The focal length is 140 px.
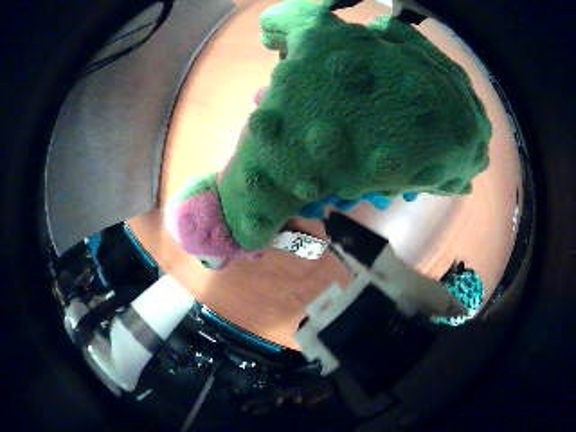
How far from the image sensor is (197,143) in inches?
4.18

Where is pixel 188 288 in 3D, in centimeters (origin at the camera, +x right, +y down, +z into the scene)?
(-16.4, 13.0, 17.4)

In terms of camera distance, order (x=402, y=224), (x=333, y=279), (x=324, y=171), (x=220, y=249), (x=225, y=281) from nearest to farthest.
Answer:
1. (x=324, y=171)
2. (x=220, y=249)
3. (x=402, y=224)
4. (x=333, y=279)
5. (x=225, y=281)

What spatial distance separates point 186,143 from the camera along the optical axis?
0.108 meters

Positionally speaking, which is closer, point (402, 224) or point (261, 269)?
point (402, 224)

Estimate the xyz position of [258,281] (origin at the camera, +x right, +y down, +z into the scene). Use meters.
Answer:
(-0.030, 0.077, 0.136)

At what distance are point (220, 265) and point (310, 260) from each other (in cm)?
7.7

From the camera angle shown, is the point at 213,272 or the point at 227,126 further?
the point at 213,272

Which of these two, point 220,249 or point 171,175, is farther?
point 171,175

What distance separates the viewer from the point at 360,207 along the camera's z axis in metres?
0.097

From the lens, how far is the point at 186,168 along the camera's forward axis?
0.115 metres

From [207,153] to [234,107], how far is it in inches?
1.90

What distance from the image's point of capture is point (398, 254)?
0.100 metres

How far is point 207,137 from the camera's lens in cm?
10.3

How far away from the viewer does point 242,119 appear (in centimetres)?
9.4

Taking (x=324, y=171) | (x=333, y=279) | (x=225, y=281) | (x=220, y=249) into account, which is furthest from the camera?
(x=225, y=281)

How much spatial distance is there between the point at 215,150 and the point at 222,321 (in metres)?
0.370

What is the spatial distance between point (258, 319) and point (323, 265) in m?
0.135

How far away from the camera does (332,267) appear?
11.6cm

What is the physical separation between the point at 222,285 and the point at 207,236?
0.129m

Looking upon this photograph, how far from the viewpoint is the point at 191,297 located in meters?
0.215

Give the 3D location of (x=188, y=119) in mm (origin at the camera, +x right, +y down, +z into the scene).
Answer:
(-101, -95, 101)
